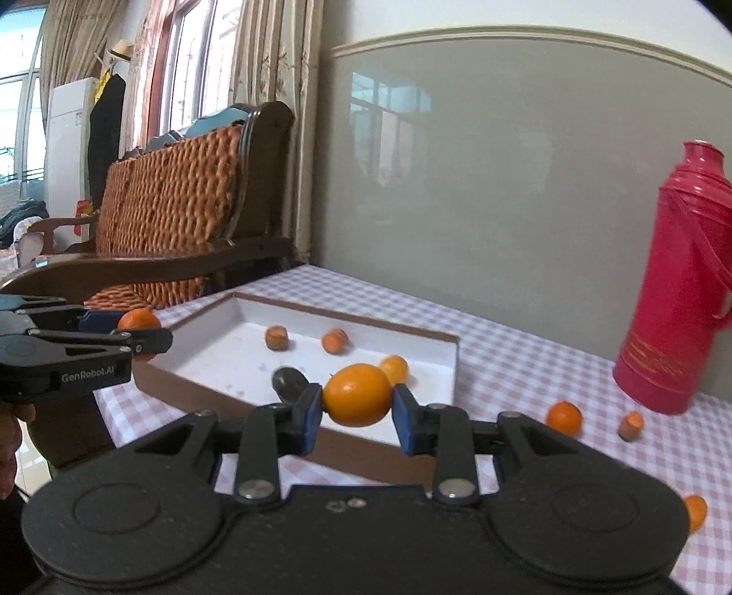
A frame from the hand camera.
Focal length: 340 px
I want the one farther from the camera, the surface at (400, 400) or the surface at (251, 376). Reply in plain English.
The farther one is the surface at (251, 376).
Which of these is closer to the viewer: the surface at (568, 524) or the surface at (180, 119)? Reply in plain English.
The surface at (568, 524).
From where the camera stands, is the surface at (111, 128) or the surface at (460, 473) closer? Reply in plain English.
The surface at (460, 473) is closer.
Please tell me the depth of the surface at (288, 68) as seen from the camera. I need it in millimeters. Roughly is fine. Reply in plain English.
The surface at (288, 68) sits about 677 millimetres away.
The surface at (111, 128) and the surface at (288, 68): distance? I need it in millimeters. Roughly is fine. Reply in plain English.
I get 1737 millimetres.
